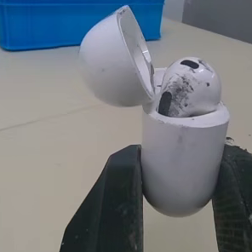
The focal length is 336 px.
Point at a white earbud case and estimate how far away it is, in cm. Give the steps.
Location: (182, 154)
Opposite edges: (114, 13), (210, 199)
Span in the image = √((210 − 114)² + (199 − 13)²) = 209 px
Real span ≈ 4.9 cm
Distance from the camera = focal length × real span / span in the image = 336 × 4.9 / 209 = 7.9 cm
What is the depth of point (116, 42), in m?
0.069
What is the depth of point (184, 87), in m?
0.073
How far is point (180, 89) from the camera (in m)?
0.073
